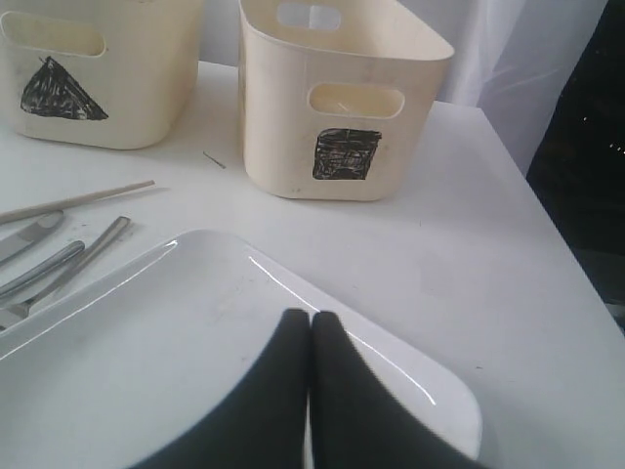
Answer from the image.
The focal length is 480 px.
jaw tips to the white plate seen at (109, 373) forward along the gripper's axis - 11.9 centimetres
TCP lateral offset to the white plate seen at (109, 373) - Left: 10.8 centimetres
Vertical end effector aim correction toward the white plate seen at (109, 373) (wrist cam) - Down
